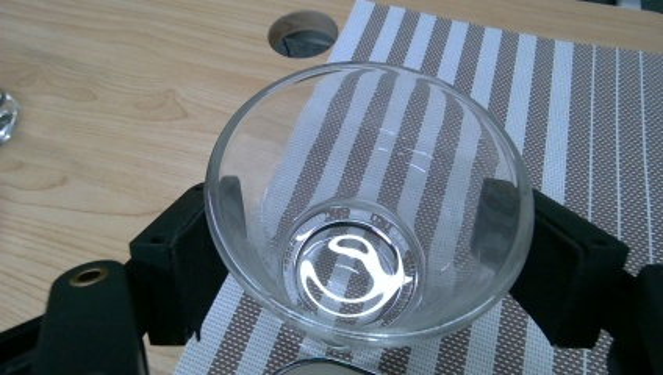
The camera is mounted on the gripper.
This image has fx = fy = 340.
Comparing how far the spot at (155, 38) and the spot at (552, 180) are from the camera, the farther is the spot at (155, 38).
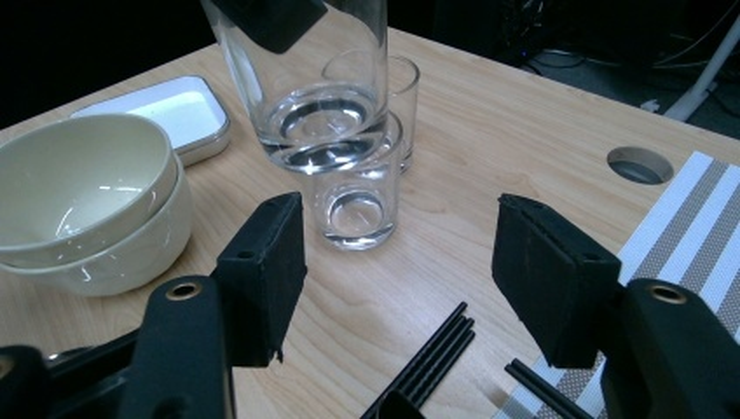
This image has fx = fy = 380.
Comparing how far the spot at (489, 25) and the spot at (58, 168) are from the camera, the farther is the spot at (489, 25).
